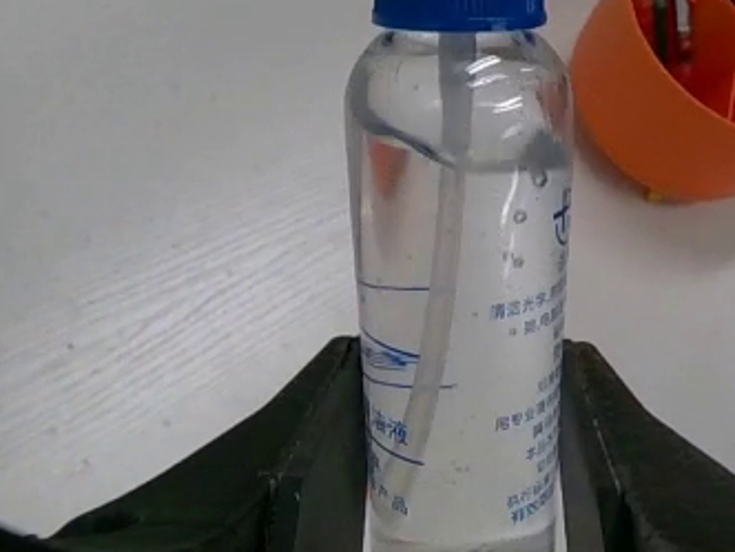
From the viewpoint of this photo, the point at (x=705, y=29) is 436 mm away.
The camera's distance to the point at (x=485, y=497) comes out to 122 mm.
The real-world distance between the point at (x=366, y=154) and the point at (x=187, y=47) is approximately 380 mm.
Comparing the point at (x=7, y=437) with the point at (x=589, y=60), the object at greater depth is the point at (x=589, y=60).
Seen from the camera, the point at (x=366, y=154) lies at a depth of 112 mm.
